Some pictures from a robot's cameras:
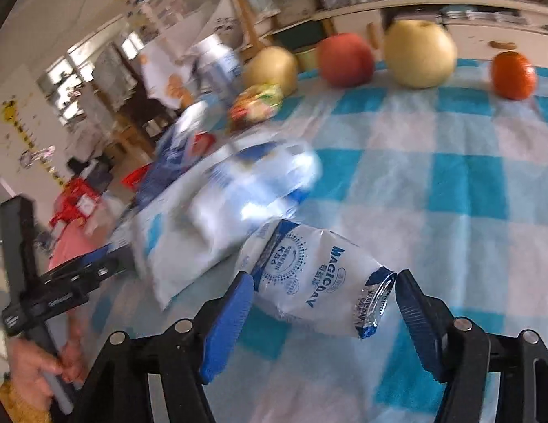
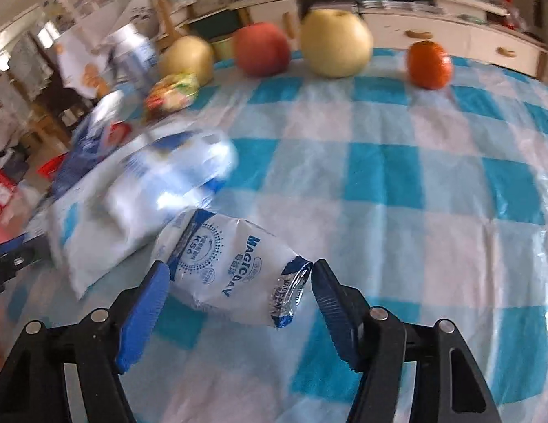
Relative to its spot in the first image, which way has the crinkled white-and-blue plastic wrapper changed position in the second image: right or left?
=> left
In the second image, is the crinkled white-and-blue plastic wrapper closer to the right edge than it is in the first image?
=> no
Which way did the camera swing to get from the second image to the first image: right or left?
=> left
